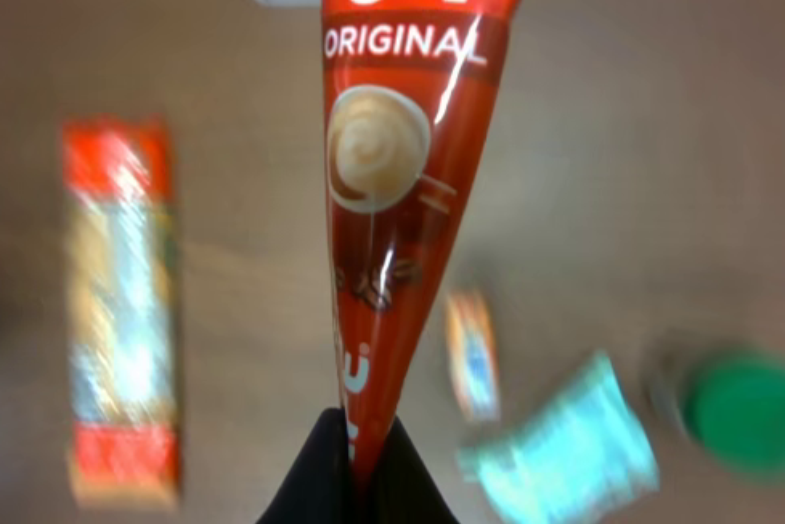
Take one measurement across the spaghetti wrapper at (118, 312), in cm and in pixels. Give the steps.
Actual size ≈ 8.1 cm
Endpoints: (69, 314), (168, 312)
Size in pixels = √((168 − 69)² + (314 − 312)²) = 99 px
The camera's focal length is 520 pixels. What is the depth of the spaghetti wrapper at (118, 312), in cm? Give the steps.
Distance from the camera = focal length × actual size / size in pixels = 520 × 8.1 / 99 = 42.5 cm
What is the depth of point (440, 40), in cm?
6.8
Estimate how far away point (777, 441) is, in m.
0.284
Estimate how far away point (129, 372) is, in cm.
40.8
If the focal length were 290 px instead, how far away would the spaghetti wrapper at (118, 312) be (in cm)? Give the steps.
Distance from the camera = focal length × actual size / size in pixels = 290 × 8.1 / 99 = 23.7 cm
